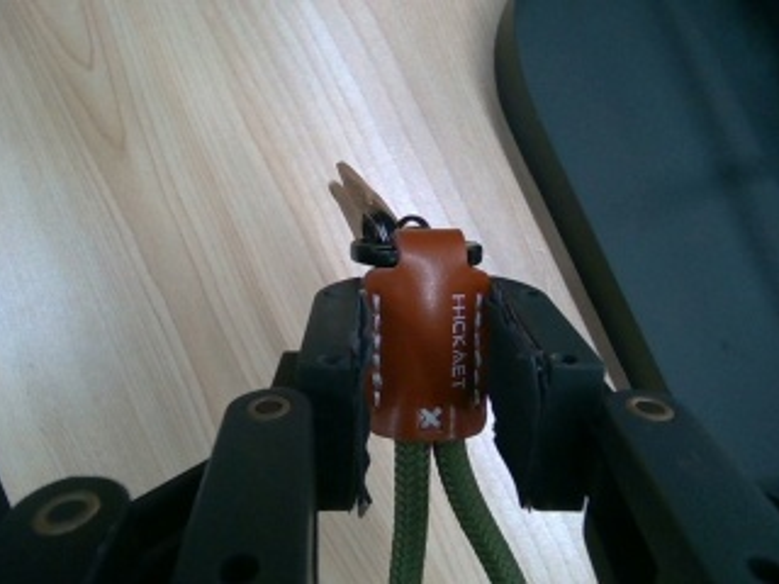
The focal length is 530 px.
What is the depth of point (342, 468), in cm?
7.4
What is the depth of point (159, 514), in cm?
6.3
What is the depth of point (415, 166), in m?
0.24
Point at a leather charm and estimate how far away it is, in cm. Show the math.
Pixel: (427, 295)
Edges: (426, 229), (426, 441)
Span in the image = 441 − 229 = 212 px
Actual span ≈ 3.4 cm
Depth = focal length × actual span ÷ span in the image = 530 × 3.4 ÷ 212 = 8.5 cm
